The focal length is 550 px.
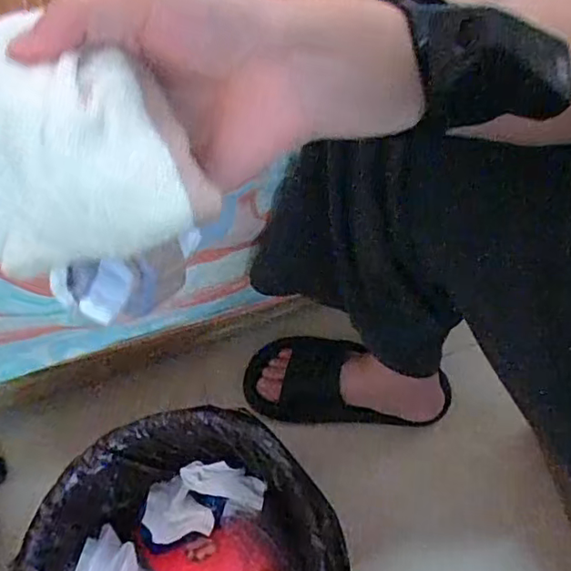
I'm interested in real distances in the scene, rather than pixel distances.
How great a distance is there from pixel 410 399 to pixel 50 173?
1.848ft

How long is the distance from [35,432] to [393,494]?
458mm

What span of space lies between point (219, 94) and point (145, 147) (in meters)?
0.042

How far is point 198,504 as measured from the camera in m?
0.570

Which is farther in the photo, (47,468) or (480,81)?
(47,468)

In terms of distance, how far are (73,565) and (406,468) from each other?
0.392 meters

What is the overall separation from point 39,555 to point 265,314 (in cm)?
35.8

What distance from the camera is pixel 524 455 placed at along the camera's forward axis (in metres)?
0.681

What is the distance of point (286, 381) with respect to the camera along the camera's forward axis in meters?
0.706

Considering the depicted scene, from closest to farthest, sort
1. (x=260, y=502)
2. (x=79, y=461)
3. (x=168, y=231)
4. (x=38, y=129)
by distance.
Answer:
(x=38, y=129) < (x=168, y=231) < (x=79, y=461) < (x=260, y=502)

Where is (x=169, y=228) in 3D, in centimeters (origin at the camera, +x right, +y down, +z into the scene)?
(-4.3, -2.2, 20.4)

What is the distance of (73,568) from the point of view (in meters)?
0.497

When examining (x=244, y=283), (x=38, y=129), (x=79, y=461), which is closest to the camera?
(x=38, y=129)

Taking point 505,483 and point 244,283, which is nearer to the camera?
point 244,283

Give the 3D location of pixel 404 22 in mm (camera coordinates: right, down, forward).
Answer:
(50, -111, 222)

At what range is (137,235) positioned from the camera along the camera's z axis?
7.89 inches

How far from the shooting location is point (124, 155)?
0.634ft

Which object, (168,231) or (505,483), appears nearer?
(168,231)

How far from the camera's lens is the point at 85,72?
0.659 ft

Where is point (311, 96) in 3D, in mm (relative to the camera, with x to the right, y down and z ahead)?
(11, -76, 215)

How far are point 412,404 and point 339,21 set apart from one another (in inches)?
21.03

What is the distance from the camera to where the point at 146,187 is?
19.6 centimetres

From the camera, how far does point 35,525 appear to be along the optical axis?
0.475 meters
